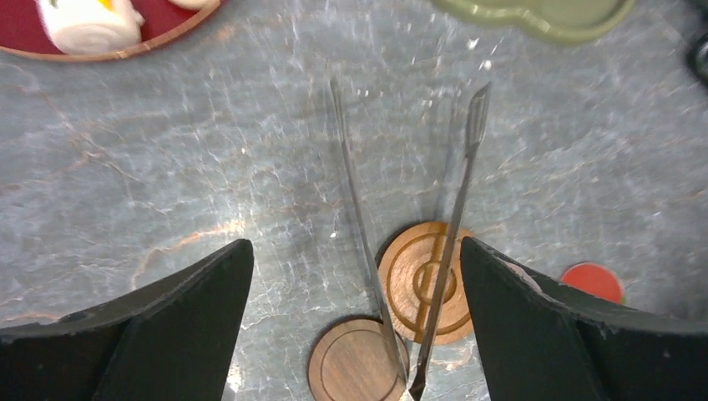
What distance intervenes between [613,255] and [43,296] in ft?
1.676

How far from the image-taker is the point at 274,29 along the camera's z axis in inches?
12.59

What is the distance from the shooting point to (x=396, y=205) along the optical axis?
0.329 m

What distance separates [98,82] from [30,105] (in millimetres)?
54

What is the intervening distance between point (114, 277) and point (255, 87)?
0.196 metres

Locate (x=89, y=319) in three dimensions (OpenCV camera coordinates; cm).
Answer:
(-5.5, 2.4, 7.2)

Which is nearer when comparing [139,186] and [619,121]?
[139,186]

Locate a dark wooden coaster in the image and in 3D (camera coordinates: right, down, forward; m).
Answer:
(355, 363), at (-0.004, 0.139, 0.310)

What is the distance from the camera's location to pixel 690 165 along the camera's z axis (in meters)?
0.379

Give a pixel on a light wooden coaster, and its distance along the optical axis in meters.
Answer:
[422,276], 0.322 meters

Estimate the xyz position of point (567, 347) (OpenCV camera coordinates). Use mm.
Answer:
(42, 30, 73)

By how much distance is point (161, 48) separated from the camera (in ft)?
0.997

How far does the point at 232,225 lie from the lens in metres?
0.306

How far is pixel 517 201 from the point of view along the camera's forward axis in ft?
1.138

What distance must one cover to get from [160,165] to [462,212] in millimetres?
268

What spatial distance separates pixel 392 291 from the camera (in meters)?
0.314

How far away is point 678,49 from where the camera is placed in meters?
0.384

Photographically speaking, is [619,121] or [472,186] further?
[619,121]

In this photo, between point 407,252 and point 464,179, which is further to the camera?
point 464,179
